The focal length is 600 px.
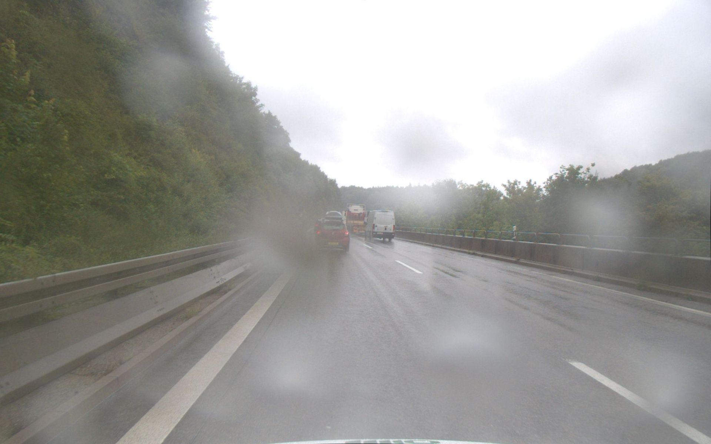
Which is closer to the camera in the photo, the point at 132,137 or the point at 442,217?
the point at 132,137

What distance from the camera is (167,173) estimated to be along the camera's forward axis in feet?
74.0

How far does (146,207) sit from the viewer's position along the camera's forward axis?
18.3 meters

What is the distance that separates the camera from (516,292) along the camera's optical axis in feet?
88.8

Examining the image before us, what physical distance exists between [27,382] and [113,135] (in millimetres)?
17094

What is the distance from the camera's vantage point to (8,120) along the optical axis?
42.3 ft

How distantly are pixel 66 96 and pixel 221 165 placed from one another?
17.0 meters

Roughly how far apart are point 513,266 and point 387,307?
12.6 m

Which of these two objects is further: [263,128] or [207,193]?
[263,128]

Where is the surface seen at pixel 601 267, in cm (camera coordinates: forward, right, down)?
(1860, 746, 146)

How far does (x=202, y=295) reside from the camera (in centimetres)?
1080

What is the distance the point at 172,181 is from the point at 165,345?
15583mm

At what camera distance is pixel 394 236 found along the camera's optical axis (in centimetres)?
5097

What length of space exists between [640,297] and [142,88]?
22.3 m

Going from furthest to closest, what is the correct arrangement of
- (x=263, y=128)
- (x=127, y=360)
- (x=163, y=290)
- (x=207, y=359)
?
(x=263, y=128) → (x=163, y=290) → (x=207, y=359) → (x=127, y=360)

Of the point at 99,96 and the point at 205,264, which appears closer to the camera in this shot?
the point at 205,264

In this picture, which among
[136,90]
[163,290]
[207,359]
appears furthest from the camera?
[136,90]

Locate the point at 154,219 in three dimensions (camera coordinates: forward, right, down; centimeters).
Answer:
(1584, -548, 3)

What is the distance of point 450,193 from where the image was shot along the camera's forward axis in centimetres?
6287

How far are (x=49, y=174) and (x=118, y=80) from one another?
13611 millimetres

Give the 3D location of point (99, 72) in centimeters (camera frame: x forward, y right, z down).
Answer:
(2186, -958, -508)

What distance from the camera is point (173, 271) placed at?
32.4ft

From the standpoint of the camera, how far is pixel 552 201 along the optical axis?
113ft
